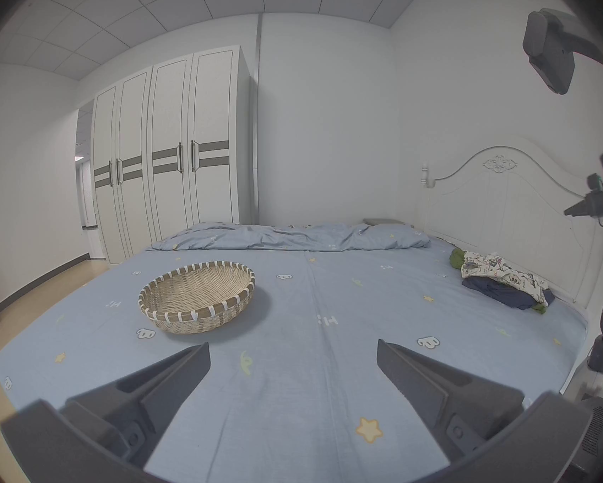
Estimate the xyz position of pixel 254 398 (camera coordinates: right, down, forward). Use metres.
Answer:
(-0.067, 0.229, 0.209)

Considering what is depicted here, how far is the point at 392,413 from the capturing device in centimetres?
18.0

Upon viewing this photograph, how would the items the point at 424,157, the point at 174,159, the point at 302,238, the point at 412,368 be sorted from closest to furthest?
the point at 412,368
the point at 302,238
the point at 174,159
the point at 424,157

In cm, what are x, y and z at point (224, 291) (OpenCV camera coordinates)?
(-21.0, 13.5, 46.6)

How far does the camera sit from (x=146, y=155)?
1153 millimetres

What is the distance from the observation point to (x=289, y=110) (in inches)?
64.32

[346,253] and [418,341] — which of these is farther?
[346,253]

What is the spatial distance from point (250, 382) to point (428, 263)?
0.852 metres

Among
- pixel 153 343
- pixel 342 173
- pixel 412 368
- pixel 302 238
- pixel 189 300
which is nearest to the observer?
pixel 412 368

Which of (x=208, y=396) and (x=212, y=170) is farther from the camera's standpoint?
(x=212, y=170)

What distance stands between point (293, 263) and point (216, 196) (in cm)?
95.5

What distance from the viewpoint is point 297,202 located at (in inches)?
74.41

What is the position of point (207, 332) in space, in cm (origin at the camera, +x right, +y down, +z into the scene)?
(-19.8, 19.0, 33.2)

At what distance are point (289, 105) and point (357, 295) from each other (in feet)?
6.236

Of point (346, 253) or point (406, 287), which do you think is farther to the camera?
point (346, 253)

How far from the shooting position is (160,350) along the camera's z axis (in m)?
0.264

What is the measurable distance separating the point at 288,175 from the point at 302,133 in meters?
0.452

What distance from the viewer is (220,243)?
0.887 meters

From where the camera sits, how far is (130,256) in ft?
4.471

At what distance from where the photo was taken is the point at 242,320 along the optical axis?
1.257 feet

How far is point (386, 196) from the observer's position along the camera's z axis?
6.373 feet

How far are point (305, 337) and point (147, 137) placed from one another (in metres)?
1.822

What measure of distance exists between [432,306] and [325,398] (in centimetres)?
40.3
